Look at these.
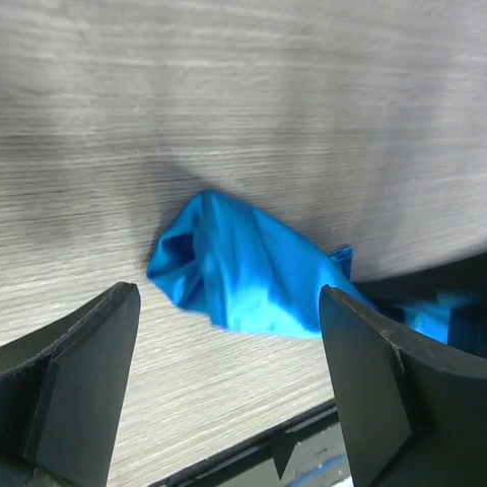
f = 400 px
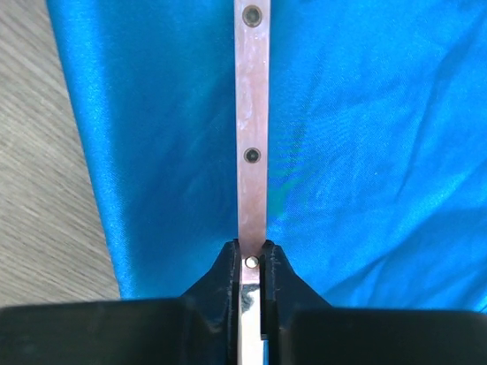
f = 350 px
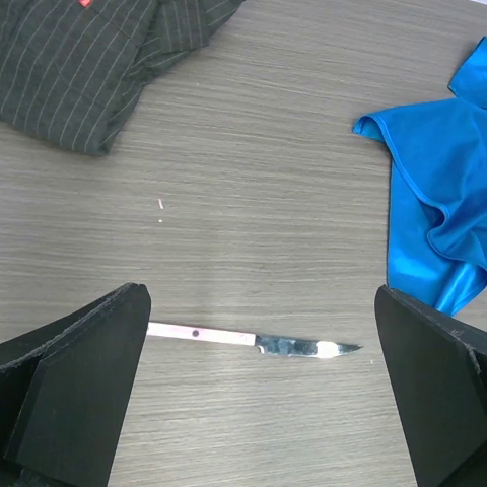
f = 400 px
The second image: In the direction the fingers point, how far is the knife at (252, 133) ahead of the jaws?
approx. 21 mm
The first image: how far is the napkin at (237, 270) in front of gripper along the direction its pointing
approx. 18 mm
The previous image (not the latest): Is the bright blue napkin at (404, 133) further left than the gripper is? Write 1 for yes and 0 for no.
0
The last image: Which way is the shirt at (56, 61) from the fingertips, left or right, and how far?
left: 185 mm
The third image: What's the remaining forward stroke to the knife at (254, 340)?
approx. 98 mm
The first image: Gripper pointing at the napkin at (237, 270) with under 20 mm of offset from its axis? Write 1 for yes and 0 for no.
1
